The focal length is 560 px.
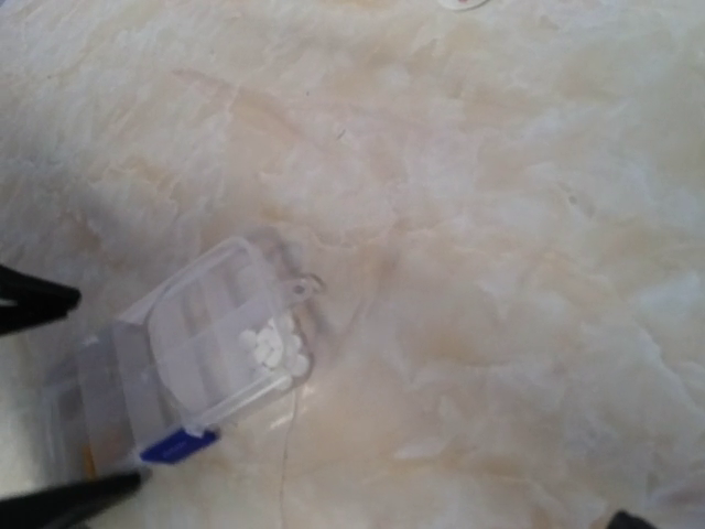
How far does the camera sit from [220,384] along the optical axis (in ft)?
0.736

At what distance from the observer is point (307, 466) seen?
0.650 ft

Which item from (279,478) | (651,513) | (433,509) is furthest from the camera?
(279,478)

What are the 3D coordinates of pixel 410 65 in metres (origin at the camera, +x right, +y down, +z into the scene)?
(0.029, -0.092, 0.252)

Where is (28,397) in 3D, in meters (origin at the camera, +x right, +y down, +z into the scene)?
(-0.173, 0.072, 0.276)

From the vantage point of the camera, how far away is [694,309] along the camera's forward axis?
0.163 metres

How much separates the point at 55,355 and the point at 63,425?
4.5 centimetres

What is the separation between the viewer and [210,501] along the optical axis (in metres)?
0.208

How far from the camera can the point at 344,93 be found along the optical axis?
10.32 inches

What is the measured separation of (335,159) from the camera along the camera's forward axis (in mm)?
248

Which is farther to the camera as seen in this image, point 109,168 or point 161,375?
point 109,168

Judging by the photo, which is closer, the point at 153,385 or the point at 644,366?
the point at 644,366

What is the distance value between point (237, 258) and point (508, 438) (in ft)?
0.458

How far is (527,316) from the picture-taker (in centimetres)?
18.6

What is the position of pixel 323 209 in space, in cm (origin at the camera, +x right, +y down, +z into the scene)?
(-1.0, -2.4, 24.0)

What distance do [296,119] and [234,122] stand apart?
4.0cm

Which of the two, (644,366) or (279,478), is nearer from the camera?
(644,366)

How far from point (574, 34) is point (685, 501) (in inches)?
7.32

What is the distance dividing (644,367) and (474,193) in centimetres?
9.0

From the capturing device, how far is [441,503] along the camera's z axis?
17.4cm

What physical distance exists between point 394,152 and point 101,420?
176 millimetres

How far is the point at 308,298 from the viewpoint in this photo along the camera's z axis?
226mm

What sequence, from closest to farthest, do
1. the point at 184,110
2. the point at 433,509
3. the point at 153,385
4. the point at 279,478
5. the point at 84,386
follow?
1. the point at 433,509
2. the point at 279,478
3. the point at 153,385
4. the point at 84,386
5. the point at 184,110
